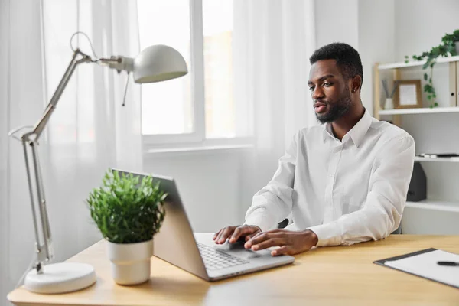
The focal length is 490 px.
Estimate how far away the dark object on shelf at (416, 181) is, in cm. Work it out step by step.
Edge pixels: (419, 161), (416, 201)
True size ≈ 26.8 cm
Size in the image = √((419 - 416)² + (201 - 161)²) = 40 px
Depth = focal length × true size / size in the image = 490 × 26.8 / 40 = 328.3 cm
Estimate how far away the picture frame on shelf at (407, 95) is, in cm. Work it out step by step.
Edge pixels: (393, 96), (421, 96)
True size ≈ 19.4 cm
Size in the image = 421 - 393 = 28 px
Depth = focal length × true size / size in the image = 490 × 19.4 / 28 = 339.5 cm
